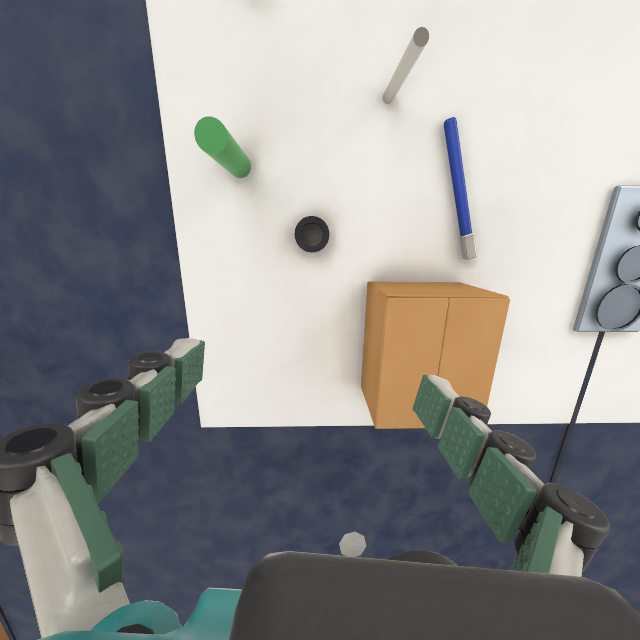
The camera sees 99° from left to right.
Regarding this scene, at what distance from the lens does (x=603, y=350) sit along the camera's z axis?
0.382 metres

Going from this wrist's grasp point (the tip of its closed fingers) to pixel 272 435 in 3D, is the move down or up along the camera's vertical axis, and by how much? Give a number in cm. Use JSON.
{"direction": "down", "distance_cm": 14.2}

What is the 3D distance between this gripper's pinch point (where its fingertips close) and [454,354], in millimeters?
189

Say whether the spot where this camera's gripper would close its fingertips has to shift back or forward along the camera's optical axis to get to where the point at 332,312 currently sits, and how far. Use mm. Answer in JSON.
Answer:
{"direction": "forward", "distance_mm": 207}

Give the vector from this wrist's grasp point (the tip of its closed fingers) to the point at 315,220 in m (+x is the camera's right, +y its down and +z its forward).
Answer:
(-0.002, -0.142, 0.159)

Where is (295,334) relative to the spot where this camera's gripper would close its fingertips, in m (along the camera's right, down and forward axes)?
(-0.029, -0.011, 0.213)

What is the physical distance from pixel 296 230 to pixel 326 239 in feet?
0.116

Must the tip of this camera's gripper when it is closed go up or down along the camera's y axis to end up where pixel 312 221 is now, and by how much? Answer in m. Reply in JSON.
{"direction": "up", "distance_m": 0.141}

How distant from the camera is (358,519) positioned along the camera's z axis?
0.461 metres

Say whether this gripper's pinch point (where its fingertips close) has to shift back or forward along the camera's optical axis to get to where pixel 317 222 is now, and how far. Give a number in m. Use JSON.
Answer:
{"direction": "forward", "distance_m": 0.160}

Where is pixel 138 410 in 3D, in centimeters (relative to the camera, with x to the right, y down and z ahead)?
(-6.4, 3.2, 9.6)

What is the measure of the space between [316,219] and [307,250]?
35 mm

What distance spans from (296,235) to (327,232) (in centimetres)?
3.5

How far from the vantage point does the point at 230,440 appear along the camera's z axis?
1.335 feet

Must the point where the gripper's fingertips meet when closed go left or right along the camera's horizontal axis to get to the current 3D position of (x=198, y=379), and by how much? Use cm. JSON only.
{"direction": "left", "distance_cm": 5.9}

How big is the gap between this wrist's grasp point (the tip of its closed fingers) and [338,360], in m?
0.229

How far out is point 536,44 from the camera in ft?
0.918

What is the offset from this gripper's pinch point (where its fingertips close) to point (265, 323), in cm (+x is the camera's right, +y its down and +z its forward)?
(-6.8, -2.6, 20.8)

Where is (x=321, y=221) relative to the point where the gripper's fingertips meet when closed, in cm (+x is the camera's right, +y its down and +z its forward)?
(0.5, -14.1, 16.0)

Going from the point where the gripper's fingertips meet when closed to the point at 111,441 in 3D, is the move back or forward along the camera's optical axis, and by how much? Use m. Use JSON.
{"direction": "back", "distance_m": 0.070}
